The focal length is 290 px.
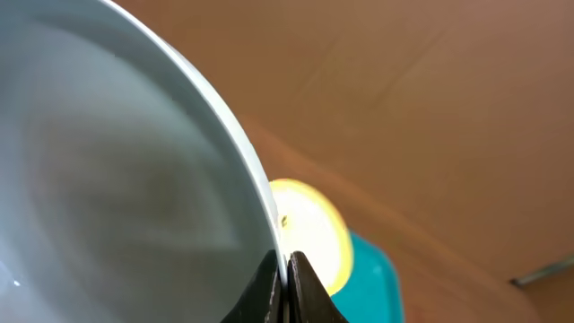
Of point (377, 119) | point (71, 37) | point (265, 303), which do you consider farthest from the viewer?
point (377, 119)

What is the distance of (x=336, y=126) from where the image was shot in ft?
2.028

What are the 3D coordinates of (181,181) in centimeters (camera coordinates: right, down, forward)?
(-3.6, 0.7, 10.2)

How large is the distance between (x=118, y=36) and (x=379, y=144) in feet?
1.966

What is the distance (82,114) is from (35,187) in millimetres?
47

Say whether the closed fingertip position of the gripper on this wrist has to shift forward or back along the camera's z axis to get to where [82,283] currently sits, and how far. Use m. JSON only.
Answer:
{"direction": "forward", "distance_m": 0.035}

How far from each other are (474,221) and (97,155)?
2.682ft

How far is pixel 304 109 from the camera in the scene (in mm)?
606

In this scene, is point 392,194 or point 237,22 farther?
point 392,194

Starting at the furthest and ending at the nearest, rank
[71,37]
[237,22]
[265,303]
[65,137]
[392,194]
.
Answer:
[392,194] → [237,22] → [65,137] → [71,37] → [265,303]

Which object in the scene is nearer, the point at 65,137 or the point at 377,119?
the point at 65,137

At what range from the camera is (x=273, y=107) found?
2.010ft

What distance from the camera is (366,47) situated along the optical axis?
20.60 inches

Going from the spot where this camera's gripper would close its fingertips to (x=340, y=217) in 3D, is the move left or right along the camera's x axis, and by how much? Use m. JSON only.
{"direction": "right", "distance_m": 0.109}

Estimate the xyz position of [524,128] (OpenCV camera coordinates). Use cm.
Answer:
(47.2, -6.2, 56.6)

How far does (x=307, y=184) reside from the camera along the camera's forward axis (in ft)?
1.890

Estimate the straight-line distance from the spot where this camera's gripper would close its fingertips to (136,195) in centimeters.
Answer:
6.3

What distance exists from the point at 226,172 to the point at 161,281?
63 mm

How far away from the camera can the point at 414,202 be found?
2.298ft

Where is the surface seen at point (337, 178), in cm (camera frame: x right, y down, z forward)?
(12.0, 4.2, 65.8)

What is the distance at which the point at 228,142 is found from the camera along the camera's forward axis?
86 mm

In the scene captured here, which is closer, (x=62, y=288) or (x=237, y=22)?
(x=62, y=288)

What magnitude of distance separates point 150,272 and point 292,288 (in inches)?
3.09

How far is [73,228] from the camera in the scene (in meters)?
0.125

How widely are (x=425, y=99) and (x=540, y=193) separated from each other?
361mm

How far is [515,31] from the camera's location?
0.480 metres

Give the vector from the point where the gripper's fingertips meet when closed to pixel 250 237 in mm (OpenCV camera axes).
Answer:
(-11, -9, 3)
